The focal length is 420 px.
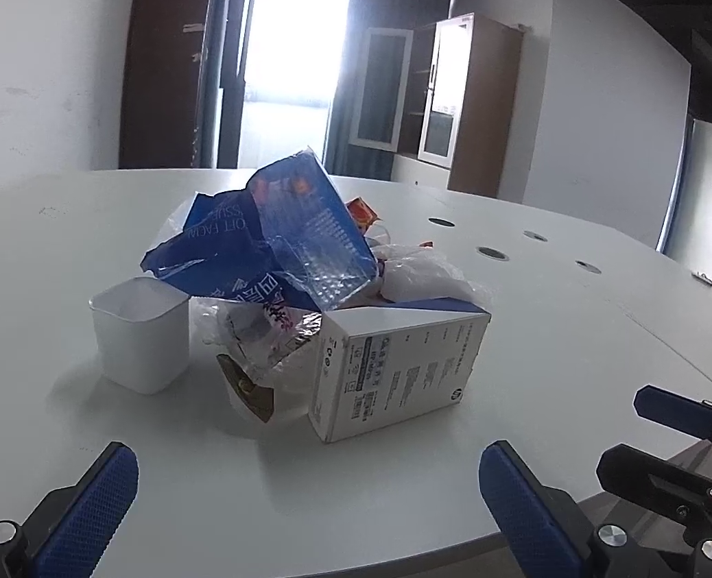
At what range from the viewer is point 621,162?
2488 millimetres

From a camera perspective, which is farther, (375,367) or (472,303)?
(472,303)

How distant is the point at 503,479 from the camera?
0.098 meters

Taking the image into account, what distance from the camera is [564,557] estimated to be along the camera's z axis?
2.59 inches

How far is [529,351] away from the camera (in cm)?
42.0

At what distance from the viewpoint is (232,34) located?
9.634ft

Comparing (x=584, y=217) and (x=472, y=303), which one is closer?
(x=472, y=303)

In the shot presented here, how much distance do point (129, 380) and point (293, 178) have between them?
0.175 metres

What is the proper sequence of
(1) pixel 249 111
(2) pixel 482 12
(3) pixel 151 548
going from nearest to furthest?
1. (3) pixel 151 548
2. (2) pixel 482 12
3. (1) pixel 249 111

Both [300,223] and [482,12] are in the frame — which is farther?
[482,12]

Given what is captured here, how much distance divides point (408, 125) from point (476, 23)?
1.071 meters

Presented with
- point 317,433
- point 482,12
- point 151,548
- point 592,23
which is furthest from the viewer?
point 482,12

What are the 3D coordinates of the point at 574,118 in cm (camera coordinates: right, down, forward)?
(142.1, -111.6, 230.2)

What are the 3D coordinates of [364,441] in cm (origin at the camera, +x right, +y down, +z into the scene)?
(0.7, 9.7, 25.9)

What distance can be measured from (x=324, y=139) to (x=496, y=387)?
11.254 ft

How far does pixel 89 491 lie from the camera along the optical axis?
74 millimetres

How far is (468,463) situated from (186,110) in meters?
2.433

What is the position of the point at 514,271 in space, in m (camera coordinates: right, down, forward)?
(0.270, -0.034, 0.682)

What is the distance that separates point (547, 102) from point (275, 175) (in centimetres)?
257.1

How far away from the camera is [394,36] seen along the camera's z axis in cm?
295.7

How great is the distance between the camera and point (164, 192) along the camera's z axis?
82.7 centimetres

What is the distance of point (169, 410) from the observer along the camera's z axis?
0.248 m

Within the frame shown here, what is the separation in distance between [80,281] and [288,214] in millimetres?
293
